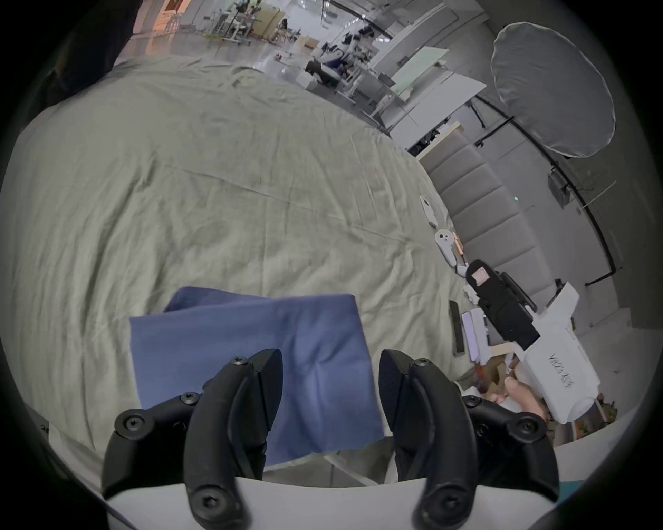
Query: depth of point (203,123)
In cm, please. Return JSON.
Result: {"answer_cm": 26.4}
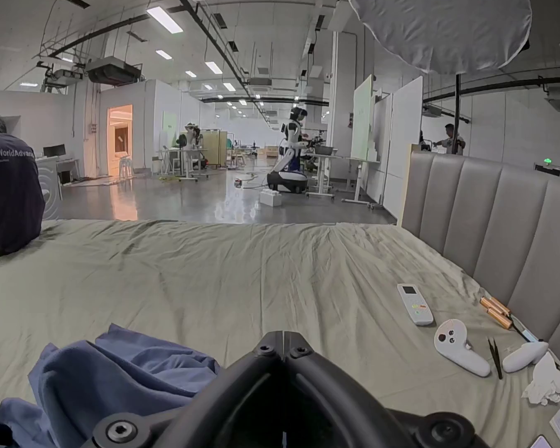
Query: depth of point (99,98)
In cm, please. Return JSON.
Result: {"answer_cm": 530.6}
